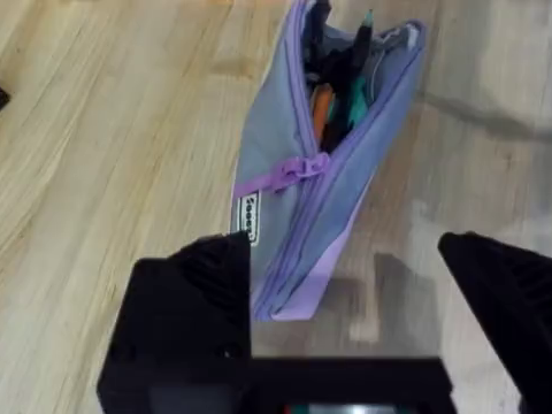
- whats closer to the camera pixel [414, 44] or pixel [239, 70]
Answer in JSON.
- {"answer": "pixel [414, 44]"}
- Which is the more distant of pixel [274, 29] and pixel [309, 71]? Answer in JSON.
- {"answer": "pixel [274, 29]"}
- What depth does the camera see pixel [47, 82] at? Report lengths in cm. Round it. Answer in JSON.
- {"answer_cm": 35}
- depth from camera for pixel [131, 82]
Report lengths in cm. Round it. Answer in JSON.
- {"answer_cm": 35}
